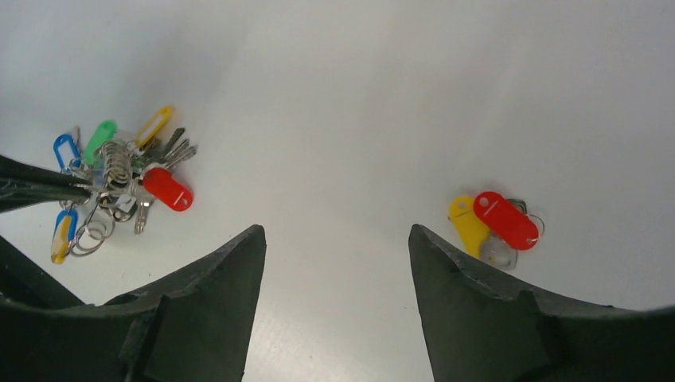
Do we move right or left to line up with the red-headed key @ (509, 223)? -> right
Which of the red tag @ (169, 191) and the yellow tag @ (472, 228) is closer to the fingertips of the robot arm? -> the yellow tag
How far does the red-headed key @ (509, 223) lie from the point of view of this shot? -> 227 mm
